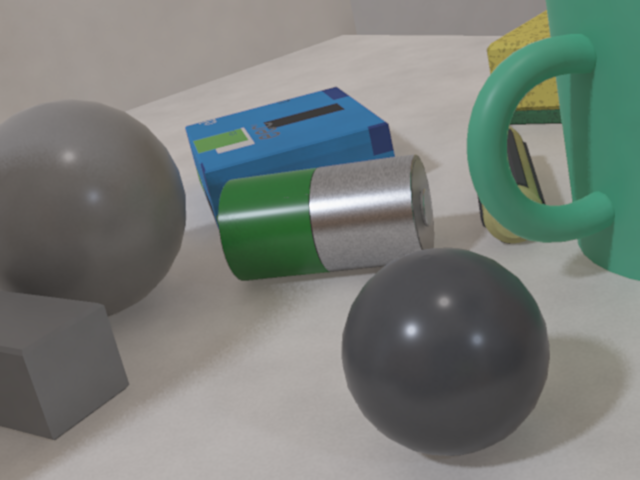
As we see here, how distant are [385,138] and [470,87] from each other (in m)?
0.144

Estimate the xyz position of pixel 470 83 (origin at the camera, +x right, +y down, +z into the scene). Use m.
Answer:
(0.076, -0.079, 0.504)

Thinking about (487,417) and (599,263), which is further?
(599,263)

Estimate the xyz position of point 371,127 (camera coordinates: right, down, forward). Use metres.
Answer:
(0.019, -0.041, 0.366)

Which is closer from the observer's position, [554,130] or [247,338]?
[247,338]

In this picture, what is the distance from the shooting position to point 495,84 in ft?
0.790

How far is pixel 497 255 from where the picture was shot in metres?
0.299

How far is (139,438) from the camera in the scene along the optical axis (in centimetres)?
24.3

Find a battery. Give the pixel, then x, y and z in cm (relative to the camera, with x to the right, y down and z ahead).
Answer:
(326, 218), at (0.2, -0.6, 29.4)

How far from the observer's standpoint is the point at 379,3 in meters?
2.884

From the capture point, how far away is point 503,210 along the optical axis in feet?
0.817

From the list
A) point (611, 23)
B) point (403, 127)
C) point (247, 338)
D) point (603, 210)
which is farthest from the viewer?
point (403, 127)

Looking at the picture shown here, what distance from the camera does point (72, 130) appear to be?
288 mm

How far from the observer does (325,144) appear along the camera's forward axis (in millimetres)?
364

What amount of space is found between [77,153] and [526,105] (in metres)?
0.204

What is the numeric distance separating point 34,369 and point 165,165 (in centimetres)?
8.4

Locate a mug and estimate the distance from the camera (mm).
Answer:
[588,132], 260 mm

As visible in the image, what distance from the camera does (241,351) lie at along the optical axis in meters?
0.276
